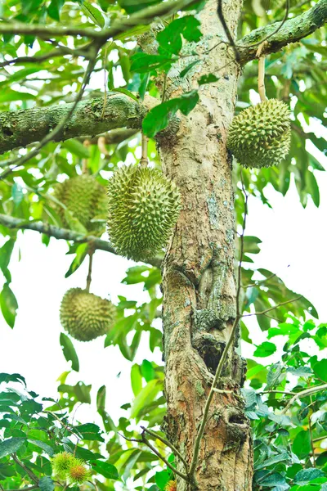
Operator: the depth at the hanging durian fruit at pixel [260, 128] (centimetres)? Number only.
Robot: 288
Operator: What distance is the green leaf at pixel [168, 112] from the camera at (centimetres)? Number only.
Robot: 224
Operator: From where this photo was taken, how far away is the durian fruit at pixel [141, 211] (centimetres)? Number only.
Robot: 276
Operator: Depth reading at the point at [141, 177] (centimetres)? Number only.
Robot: 284
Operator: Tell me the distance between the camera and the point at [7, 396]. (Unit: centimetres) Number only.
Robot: 259
